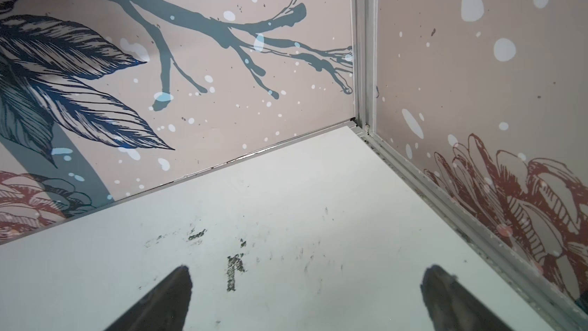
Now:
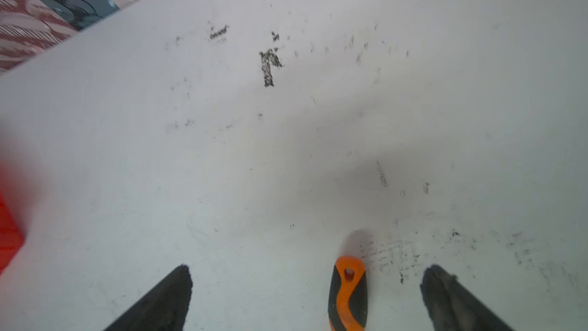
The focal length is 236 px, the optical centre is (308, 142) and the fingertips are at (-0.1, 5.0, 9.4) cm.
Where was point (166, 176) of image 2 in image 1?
out of view
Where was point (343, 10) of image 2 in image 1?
[297, 226]
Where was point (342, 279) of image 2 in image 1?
out of view
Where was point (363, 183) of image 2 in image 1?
out of view
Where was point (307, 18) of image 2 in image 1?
[270, 229]
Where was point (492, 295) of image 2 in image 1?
out of view
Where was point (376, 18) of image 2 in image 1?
[319, 235]
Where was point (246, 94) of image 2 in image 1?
[209, 299]
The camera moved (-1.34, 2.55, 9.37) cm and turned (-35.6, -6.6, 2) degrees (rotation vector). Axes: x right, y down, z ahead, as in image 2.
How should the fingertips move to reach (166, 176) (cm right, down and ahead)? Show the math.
Match in image 1: out of view, so can't triangulate
Estimated depth ~ 24.4 cm
Right of the camera ~ -14.7 cm
Down from the camera ~ 3.3 cm
Offset = (right, down, depth) - fingertips = (-14.7, 3.3, 24.4) - (-0.1, 5.0, 9.4) = (-14.6, -1.7, 15.0) cm
If I closed now, would that point be between the fingertips? no
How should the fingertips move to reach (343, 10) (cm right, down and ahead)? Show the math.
Match in image 1: (297, 226)
Lens distortion: small, but non-square pixels can throw off triangulation
Estimated depth ~ 25.6 cm
Right of the camera ~ 3.8 cm
Down from the camera ~ -13.4 cm
Offset = (right, down, depth) - fingertips = (3.8, -13.4, 25.6) - (-0.1, 5.0, 9.4) = (3.9, -18.4, 16.2) cm
If I closed now, would that point be between the fingertips? no
